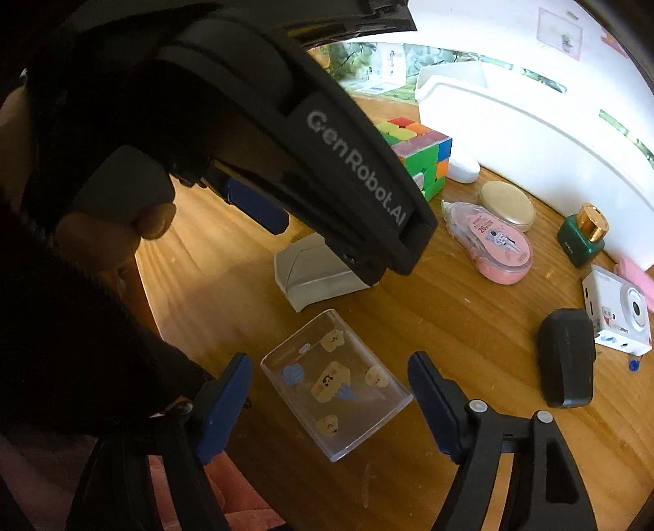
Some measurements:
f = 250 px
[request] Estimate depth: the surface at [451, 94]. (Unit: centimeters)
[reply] 15.9 centimeters
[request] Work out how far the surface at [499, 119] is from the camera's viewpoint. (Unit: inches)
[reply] 5.6 inches
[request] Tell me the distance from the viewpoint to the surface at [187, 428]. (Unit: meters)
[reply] 0.062 meters
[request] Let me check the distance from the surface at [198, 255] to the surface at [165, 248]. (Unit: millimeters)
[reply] 59 millimeters
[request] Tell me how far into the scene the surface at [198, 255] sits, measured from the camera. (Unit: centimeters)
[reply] 20.5 centimeters
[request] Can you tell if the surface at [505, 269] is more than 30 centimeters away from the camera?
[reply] no
